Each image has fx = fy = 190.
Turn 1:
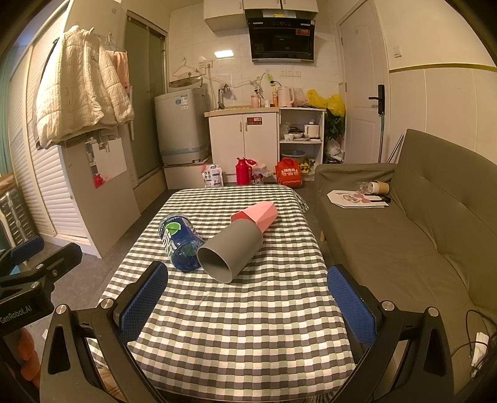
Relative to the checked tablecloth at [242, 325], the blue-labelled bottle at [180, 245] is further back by 0.068 m.
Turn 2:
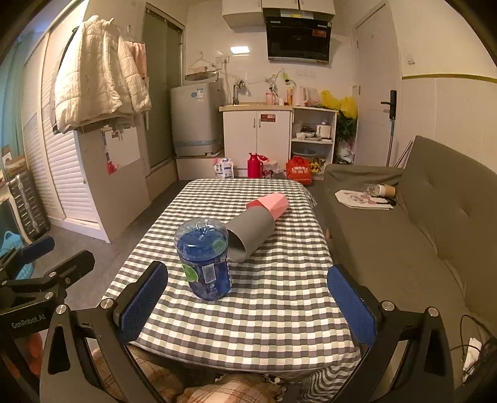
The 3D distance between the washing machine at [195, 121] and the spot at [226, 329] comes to 1.950 m.
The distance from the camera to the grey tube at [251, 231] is 0.319 m.
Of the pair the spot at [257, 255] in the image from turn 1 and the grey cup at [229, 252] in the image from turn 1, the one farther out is the spot at [257, 255] in the image from turn 1.
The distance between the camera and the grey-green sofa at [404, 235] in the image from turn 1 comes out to 0.634 m.
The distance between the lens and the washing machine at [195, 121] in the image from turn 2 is 1.776 m.
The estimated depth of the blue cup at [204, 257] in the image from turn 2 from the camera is 0.222 m.
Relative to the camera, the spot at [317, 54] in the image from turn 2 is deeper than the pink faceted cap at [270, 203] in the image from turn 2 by 1.169 m.
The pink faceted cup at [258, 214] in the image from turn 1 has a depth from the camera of 0.367 m.
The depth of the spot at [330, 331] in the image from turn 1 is 0.193 m.
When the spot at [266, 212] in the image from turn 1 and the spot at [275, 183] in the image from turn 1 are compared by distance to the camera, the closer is the spot at [266, 212] in the image from turn 1.
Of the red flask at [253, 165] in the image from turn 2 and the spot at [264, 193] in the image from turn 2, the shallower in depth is the spot at [264, 193] in the image from turn 2.
